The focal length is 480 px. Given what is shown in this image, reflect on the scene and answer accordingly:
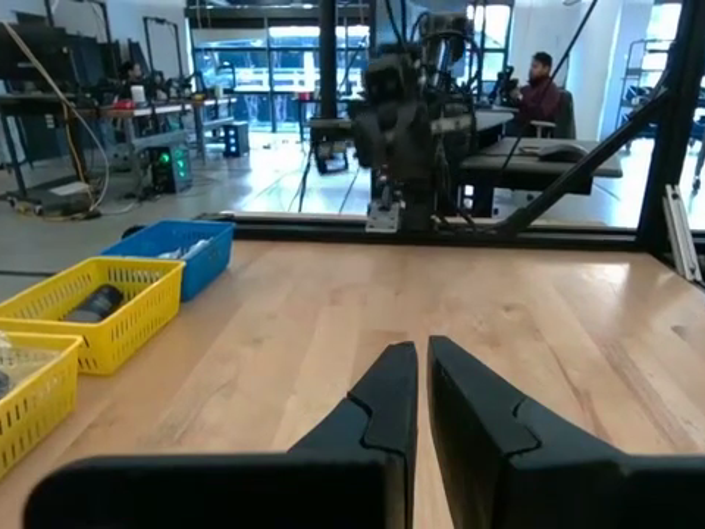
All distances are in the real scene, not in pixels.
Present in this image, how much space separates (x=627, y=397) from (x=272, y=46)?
161.61 inches

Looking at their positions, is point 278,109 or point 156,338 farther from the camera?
point 278,109

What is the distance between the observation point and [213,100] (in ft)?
13.319

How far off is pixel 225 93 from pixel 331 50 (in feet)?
10.728

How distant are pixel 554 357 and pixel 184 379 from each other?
335 millimetres

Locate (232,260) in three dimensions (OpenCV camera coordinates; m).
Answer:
(-0.171, -0.005, 0.691)

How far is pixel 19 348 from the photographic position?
38.1cm

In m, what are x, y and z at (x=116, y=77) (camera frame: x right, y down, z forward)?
(-1.785, -1.422, 3.685)

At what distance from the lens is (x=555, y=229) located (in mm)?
739

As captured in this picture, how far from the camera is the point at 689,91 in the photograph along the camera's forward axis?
607mm

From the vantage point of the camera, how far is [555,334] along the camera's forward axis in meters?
0.474

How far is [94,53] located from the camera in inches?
144.60

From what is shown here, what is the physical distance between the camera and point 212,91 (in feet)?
13.196

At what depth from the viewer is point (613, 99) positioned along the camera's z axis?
3.367m

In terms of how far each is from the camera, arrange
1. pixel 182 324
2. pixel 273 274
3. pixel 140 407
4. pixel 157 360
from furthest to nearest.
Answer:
pixel 273 274, pixel 182 324, pixel 157 360, pixel 140 407

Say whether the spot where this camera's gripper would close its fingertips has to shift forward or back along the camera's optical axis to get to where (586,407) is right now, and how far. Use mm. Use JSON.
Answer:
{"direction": "forward", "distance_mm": 257}

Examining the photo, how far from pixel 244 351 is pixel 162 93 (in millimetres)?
3980

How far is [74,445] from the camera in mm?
346

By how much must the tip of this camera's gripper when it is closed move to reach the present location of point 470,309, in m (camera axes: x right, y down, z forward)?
(0.118, 0.030, 0.419)

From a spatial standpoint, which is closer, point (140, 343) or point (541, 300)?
point (140, 343)

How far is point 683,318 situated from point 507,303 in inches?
7.36

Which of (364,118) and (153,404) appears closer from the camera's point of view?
(153,404)

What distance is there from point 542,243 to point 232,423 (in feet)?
1.765

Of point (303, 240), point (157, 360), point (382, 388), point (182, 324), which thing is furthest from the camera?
point (303, 240)

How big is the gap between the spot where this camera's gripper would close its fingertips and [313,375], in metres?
0.323

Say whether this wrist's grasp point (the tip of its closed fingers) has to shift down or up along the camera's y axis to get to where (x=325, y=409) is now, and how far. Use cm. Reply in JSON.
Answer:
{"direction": "down", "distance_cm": 9.3}

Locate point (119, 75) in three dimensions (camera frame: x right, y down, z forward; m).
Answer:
(-1.763, -1.433, 3.685)
